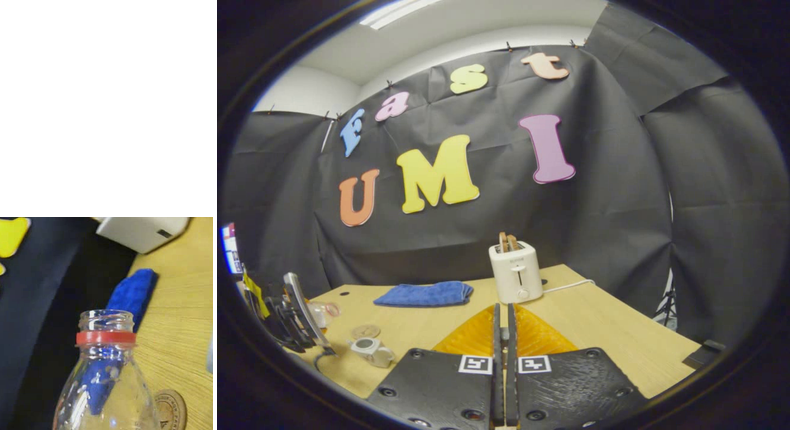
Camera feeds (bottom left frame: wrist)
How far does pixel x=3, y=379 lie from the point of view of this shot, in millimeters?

568

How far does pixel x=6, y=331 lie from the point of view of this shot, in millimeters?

568

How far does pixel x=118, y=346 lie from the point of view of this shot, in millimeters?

102

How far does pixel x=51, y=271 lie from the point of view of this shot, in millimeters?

578

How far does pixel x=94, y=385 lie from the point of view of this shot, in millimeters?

94

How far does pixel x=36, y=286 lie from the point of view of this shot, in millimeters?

575

